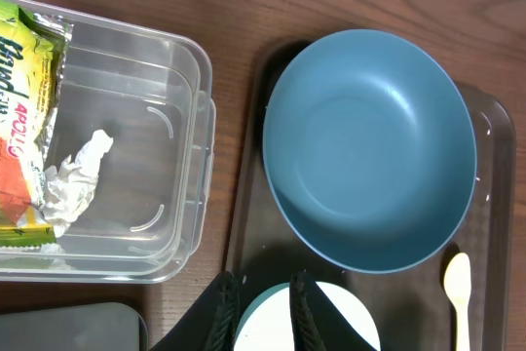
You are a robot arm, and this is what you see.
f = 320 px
### From the camera's view, if a tape measure were pulled out from the gripper to reach the white tissue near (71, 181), which way would it extend, left or right?
A) right
B) left
B)

### Want the white tissue farther from the image centre? Push it from which side, left or right?
A) right
B) left
A)

